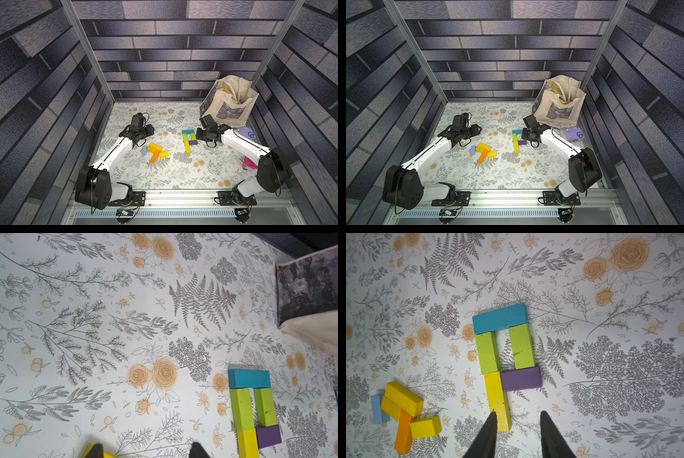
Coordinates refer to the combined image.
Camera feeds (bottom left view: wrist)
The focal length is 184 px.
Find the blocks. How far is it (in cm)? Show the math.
Location: (241, 412)
Opposite edges: (232, 412), (252, 410)
Size in the image = √((252 - 232)² + (412 - 410)²) = 20 px
True size ≈ 3.3 cm
Depth = focal length · true size / size in the image = 184 · 3.3 / 20 = 30.4 cm
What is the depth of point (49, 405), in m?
0.199
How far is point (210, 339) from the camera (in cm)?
31.4
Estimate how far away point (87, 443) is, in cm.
20.8
